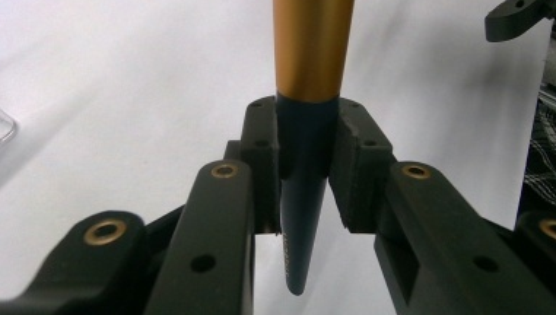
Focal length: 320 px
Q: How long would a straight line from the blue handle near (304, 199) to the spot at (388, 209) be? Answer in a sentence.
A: distance from the blue handle near (304, 199) to the spot at (388, 209) is roughly 3.9cm
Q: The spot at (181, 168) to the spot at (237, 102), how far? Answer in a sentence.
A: Going straight from the spot at (181, 168) to the spot at (237, 102) covers 5.9cm.
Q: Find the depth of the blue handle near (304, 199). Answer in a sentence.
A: From the look of it, the blue handle near (304, 199) is 11.4cm from the camera.
